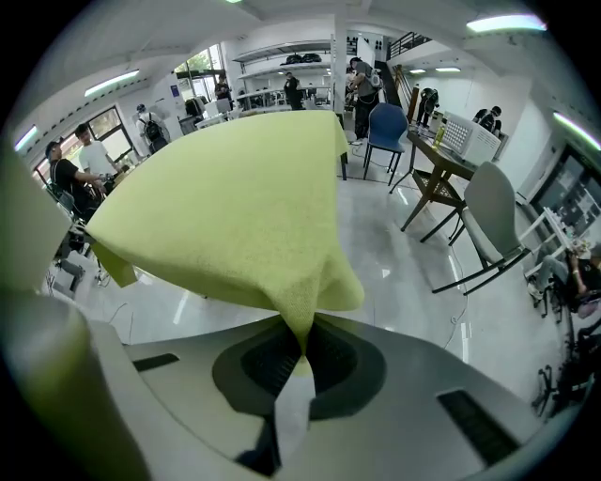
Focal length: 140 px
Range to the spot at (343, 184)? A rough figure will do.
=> about 170 centimetres
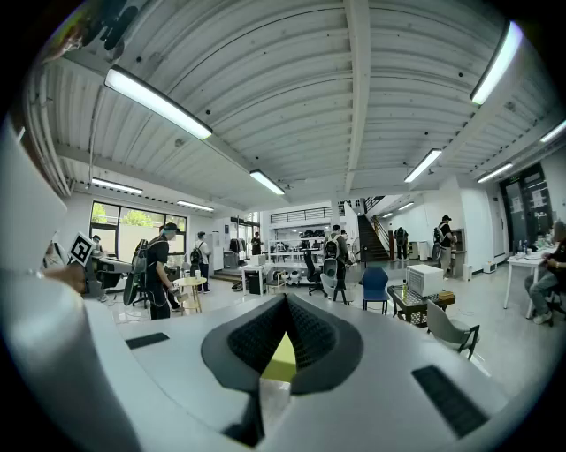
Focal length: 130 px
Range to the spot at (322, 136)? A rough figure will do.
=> about 209 centimetres
